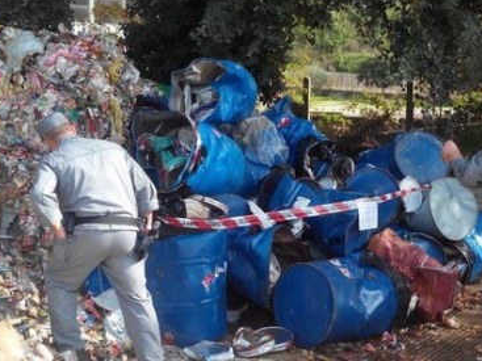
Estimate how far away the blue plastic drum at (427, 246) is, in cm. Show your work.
Edges: (408, 233), (447, 261)
True span ~ 35.8 cm
Apparent span = sqrt((447 - 408)**2 + (261 - 233)**2) = 48 px
Focal length ~ 810 px
Depth = focal length * true span / apparent span = 810 * 35.8 / 48 = 604.1 cm
